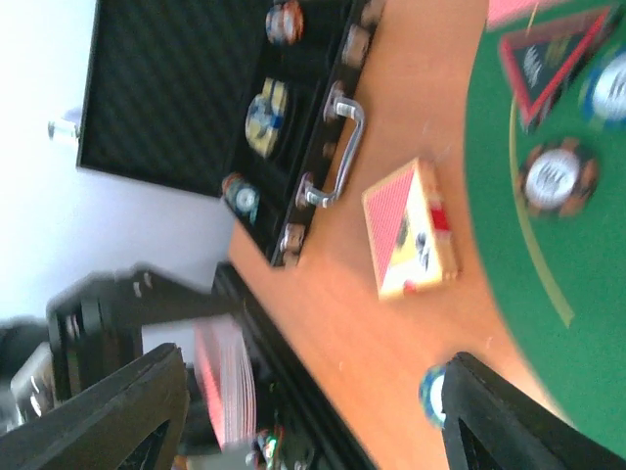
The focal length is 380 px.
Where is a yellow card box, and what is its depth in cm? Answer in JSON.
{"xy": [414, 258], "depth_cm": 28.2}
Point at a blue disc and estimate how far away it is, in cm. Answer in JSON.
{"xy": [431, 386], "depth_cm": 25.9}
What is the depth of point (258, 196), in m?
0.514
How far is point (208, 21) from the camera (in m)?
0.502
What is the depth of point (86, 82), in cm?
49.2
